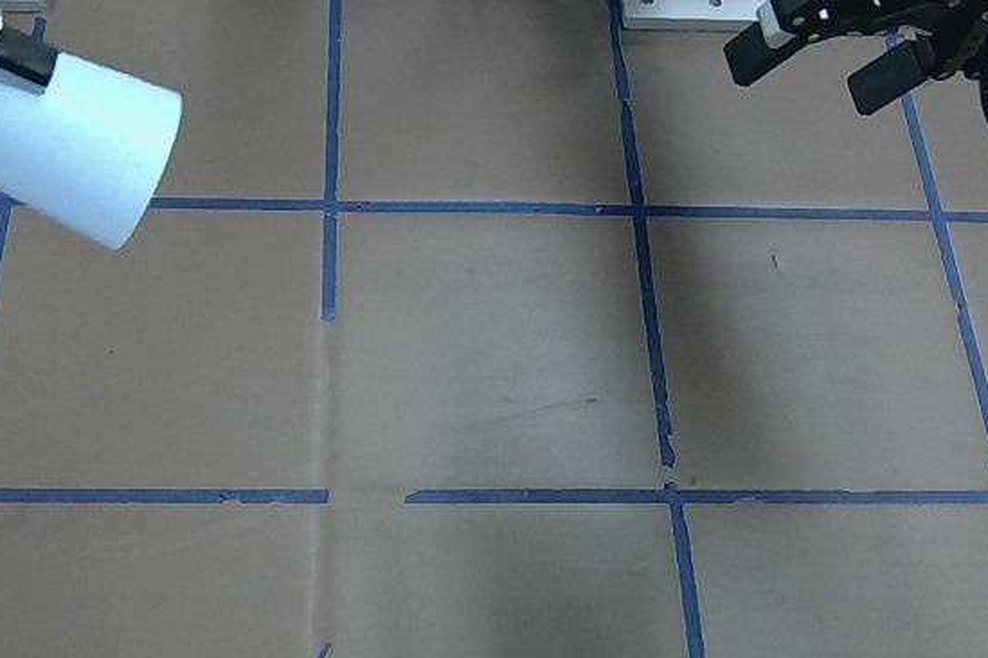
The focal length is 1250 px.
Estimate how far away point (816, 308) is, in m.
0.943
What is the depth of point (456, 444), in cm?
87.3
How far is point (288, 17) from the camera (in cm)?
105.5
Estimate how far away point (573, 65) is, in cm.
105.3
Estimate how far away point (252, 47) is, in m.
1.040
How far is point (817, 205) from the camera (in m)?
0.991
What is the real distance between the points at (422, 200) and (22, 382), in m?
0.326
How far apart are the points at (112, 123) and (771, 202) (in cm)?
62.1
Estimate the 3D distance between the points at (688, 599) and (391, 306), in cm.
29.6
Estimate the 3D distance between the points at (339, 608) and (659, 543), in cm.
21.8
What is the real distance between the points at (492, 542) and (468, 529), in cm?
1.8
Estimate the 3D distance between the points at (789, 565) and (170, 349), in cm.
45.6
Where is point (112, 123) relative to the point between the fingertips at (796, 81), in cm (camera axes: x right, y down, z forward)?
-30.5, 3.2, -8.0
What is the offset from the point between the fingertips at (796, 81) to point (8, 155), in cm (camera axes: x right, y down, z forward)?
-34.6, 4.6, -8.7
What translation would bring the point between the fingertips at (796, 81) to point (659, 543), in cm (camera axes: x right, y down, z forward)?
-1.9, 26.6, 24.6
